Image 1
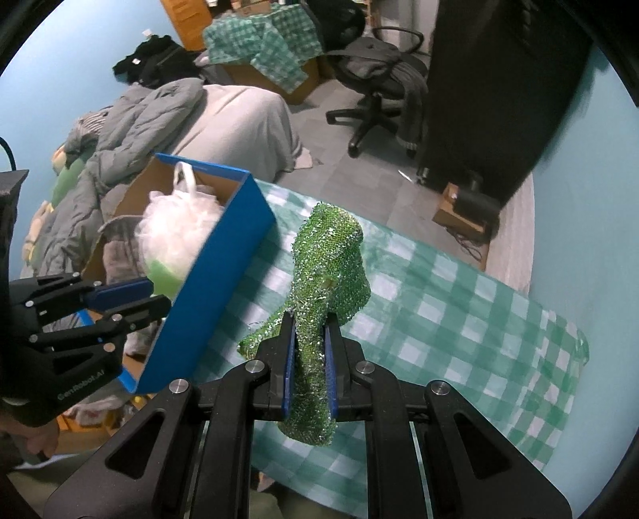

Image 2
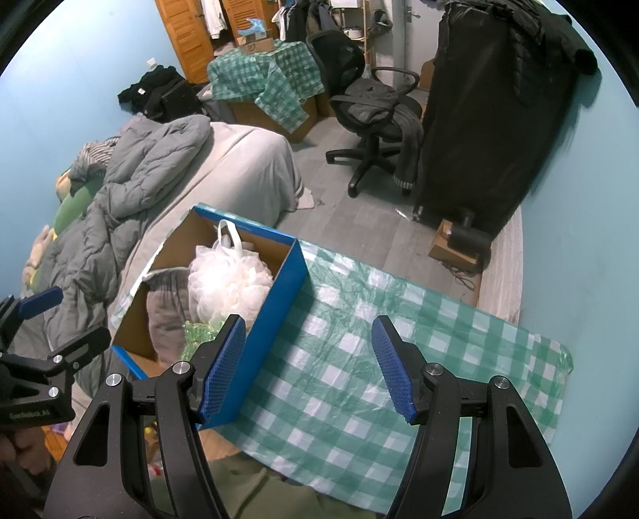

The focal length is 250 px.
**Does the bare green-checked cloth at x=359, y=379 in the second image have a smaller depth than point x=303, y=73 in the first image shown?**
yes

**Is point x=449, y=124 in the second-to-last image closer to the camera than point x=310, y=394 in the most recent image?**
no

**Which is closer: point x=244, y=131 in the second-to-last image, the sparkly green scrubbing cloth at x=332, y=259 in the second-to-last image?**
the sparkly green scrubbing cloth at x=332, y=259 in the second-to-last image

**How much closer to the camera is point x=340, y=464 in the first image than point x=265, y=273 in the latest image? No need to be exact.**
0.13 meters

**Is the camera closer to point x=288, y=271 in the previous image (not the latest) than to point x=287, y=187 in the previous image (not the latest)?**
yes

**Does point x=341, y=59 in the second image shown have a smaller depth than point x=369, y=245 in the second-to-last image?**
no

